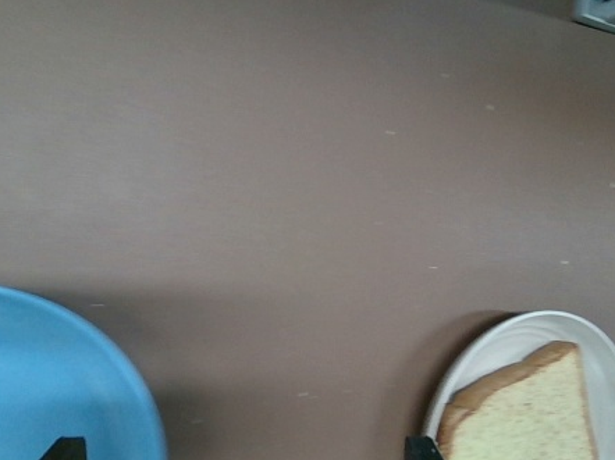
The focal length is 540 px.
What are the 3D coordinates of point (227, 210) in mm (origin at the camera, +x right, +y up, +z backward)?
(-48, 11, -318)

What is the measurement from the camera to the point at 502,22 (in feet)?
1.328

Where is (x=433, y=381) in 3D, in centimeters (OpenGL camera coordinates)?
(8.8, -10.7, -37.9)

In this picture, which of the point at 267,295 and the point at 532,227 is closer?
the point at 267,295

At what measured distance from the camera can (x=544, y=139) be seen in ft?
1.382

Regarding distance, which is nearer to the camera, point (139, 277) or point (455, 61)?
point (139, 277)

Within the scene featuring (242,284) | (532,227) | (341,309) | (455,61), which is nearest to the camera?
(242,284)

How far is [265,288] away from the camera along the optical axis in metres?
0.327

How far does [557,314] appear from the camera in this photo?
1.291ft

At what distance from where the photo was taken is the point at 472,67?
393 millimetres

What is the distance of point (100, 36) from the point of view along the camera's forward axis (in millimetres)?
289

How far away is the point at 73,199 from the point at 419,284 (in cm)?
22.8

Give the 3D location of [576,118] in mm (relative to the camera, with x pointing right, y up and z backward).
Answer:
(211, 87, -435)

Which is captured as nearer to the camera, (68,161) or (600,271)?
(68,161)

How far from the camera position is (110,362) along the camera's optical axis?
265 mm

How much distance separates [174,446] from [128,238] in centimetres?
12.3

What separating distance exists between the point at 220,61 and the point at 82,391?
0.654 ft

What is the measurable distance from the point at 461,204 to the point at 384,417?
15.7cm

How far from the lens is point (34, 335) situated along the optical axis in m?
0.259

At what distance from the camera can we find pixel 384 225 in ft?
1.188

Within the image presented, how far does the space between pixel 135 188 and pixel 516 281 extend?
284mm

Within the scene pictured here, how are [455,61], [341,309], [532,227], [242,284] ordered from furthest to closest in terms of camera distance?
[532,227] → [455,61] → [341,309] → [242,284]
